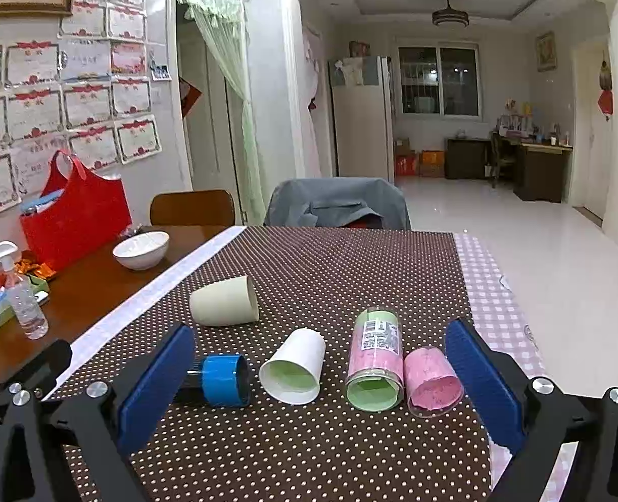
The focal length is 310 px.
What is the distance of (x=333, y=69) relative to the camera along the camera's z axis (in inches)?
139.58

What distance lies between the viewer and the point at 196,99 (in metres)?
2.298

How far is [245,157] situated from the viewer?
2511 millimetres

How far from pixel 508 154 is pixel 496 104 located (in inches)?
43.57

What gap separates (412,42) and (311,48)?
242.9 centimetres

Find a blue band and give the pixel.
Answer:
(217, 380)

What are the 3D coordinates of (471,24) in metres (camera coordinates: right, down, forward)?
(2.621, -3.655, 3.546)

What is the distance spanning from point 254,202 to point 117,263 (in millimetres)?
1944

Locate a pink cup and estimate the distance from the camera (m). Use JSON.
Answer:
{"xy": [432, 380], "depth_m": 0.292}

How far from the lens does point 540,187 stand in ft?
10.237

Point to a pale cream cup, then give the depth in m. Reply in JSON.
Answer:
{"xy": [225, 302], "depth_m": 0.486}

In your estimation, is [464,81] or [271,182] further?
[464,81]

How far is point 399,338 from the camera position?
37.3cm

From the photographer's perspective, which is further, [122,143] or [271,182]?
[271,182]

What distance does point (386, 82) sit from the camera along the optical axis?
3426 mm

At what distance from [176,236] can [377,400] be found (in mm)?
847

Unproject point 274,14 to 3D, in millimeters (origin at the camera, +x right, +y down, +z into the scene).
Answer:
(-311, -1967, 2053)

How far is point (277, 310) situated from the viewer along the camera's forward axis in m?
0.545

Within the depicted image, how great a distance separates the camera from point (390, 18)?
146.09 inches

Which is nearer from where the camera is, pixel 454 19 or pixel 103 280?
pixel 103 280
